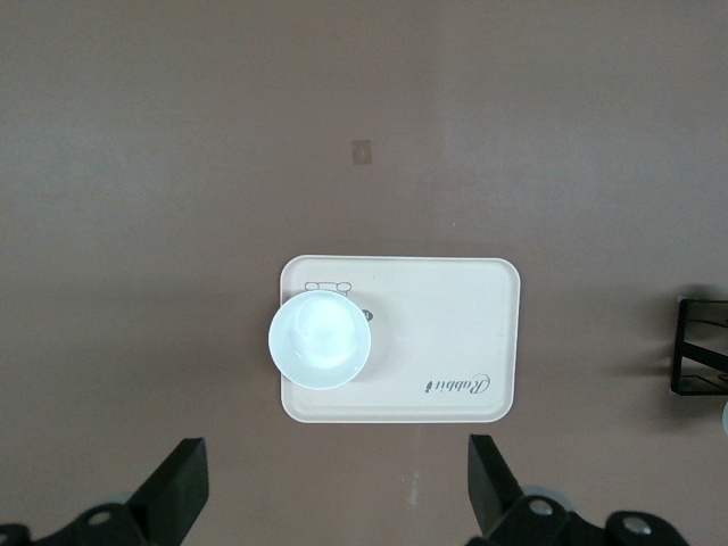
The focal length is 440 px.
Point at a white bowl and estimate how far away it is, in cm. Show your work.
Location: (320, 336)
Edge pixels: (269, 339), (370, 339)
Apparent size = 370 - 269 = 101 px
Actual size: about 11.9 cm
Depth = focal length * actual size / apparent size = 440 * 11.9 / 101 = 51.8 cm
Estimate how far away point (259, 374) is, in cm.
57.5
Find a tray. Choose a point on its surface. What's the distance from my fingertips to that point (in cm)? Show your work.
Where the fingertips would meet: pixel (339, 444), depth: about 16.4 cm
Tray: pixel (444, 313), depth: about 57.3 cm
Forward = object depth - fingertip depth = 57.3 - 16.4 = 40.9 cm
Right of the fingertips: about 11.0 cm
Down from the fingertips: about -1.6 cm
Distance = sqrt(forward^2 + right^2 + down^2) = sqrt(40.9^2 + 11.0^2 + (-1.6)^2) = 42.4 cm
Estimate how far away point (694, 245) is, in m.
0.576
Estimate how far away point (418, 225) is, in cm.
56.0
